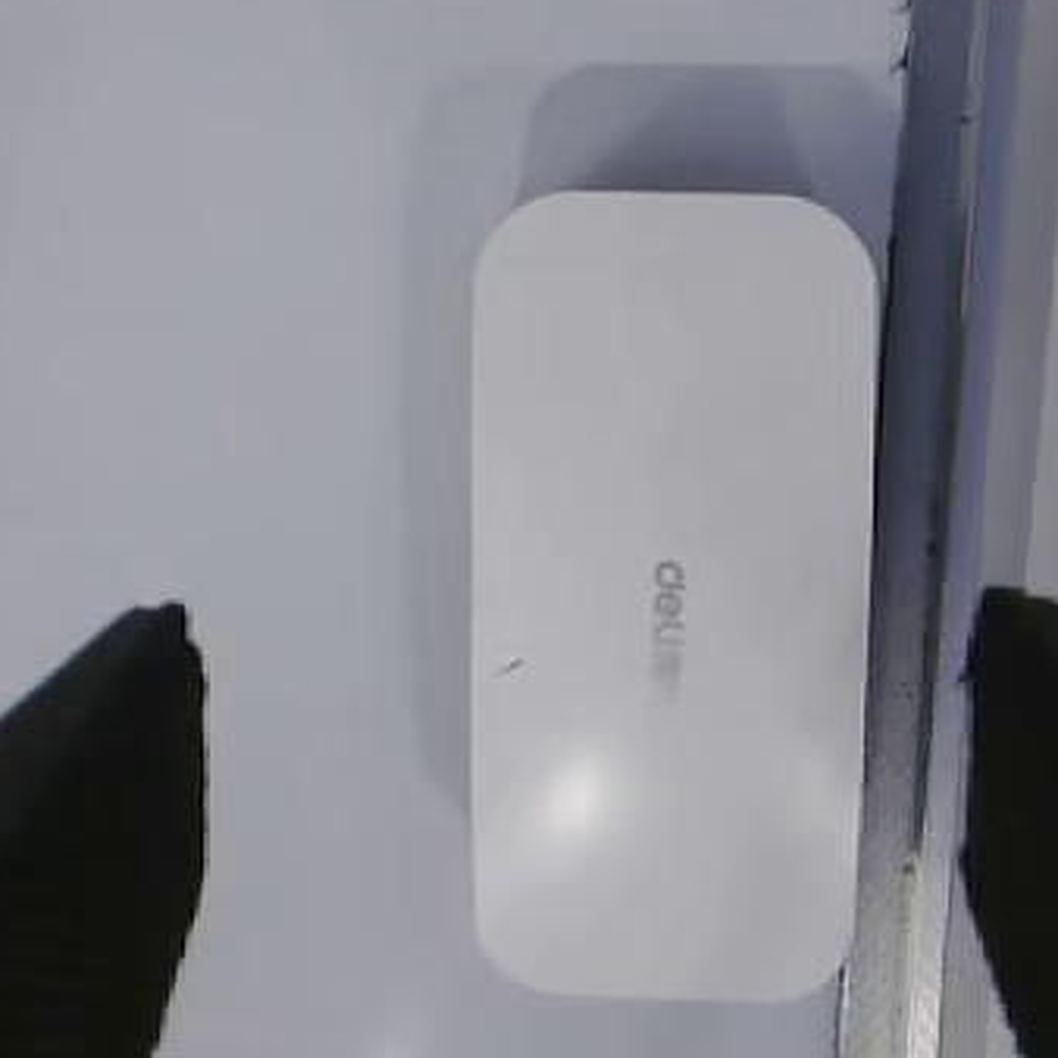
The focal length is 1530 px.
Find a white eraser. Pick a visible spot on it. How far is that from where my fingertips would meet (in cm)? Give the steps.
Where the fingertips would meet: at (578, 696), depth ~ 12.1 cm
White eraser: at (671, 339), depth ~ 23.9 cm
Forward = object depth - fingertip depth = 23.9 - 12.1 = 11.8 cm
Right of the fingertips ~ 1.3 cm
Down from the fingertips ~ -3.1 cm
Distance = sqrt(forward**2 + right**2 + down**2) = sqrt(11.8**2 + 1.3**2 + (-3.1)**2) = 12.3 cm
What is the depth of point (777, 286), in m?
0.24
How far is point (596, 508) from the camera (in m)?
0.24
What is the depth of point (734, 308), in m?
0.24
